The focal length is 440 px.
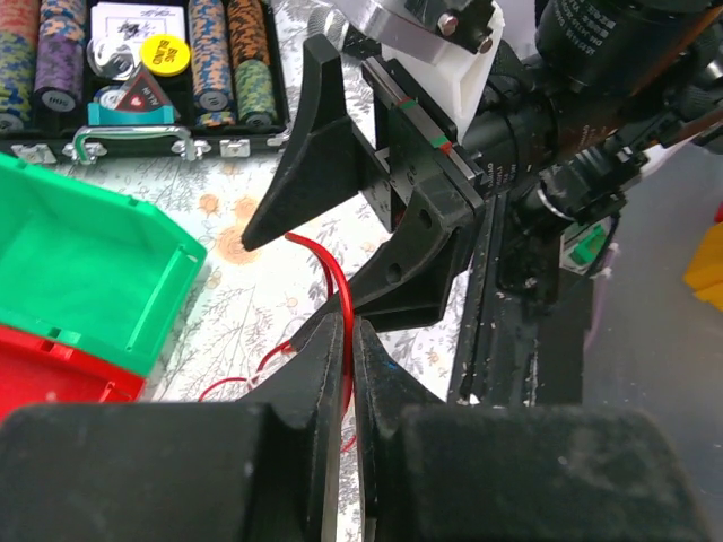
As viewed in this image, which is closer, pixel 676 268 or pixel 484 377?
pixel 484 377

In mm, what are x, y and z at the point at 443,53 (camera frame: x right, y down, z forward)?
(31, -76, 151)

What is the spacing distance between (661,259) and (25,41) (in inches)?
29.11

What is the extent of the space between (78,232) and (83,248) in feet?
0.057

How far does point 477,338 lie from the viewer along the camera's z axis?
454 millimetres

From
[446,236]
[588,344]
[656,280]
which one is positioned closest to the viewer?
[446,236]

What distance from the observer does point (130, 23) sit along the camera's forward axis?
475 mm

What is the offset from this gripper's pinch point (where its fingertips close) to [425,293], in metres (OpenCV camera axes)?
(0.036, -0.009, 0.063)

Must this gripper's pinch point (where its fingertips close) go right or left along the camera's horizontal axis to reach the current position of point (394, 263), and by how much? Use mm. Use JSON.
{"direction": "right", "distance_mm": 19}

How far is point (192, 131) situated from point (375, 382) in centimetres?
40.6

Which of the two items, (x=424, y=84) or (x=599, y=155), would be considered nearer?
(x=424, y=84)

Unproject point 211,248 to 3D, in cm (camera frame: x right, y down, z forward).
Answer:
(-13.6, -2.5, 42.8)

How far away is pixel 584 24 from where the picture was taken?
0.167 m

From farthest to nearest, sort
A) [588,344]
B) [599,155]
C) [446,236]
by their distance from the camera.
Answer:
[588,344] → [599,155] → [446,236]

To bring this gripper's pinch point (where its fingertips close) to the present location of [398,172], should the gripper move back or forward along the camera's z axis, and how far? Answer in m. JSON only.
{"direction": "forward", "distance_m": 0.048}

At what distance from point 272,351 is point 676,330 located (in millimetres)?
460

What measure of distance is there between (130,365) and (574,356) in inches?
16.62

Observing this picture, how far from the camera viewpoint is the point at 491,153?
0.198 metres

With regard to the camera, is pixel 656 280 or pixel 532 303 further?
pixel 656 280

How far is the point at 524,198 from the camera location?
18.92 inches

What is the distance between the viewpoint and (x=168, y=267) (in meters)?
0.369

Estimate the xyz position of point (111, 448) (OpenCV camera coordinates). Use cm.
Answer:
(-1.7, 1.3, 3.2)

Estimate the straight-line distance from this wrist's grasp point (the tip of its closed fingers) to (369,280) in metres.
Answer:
0.051

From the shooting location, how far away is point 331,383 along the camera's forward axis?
9.5 centimetres

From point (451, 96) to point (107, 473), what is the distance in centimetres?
16.2

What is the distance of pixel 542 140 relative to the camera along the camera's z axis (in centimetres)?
20.6

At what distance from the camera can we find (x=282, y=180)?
0.776ft
